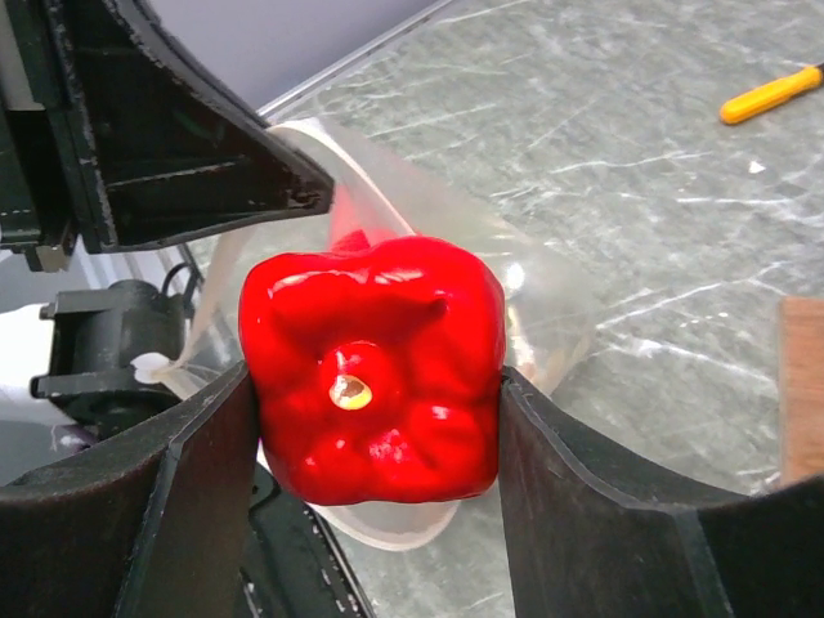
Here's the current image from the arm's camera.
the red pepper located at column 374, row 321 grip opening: 0.058 metres
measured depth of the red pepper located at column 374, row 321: 0.130 metres
